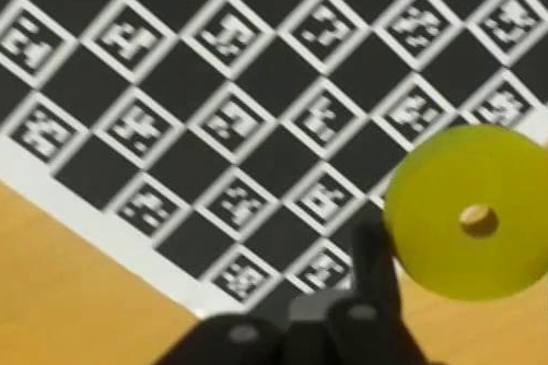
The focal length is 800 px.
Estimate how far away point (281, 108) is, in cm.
24.4
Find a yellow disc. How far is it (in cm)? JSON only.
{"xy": [480, 221], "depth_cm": 16.1}
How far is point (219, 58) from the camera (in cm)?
23.5
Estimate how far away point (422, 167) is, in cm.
15.6
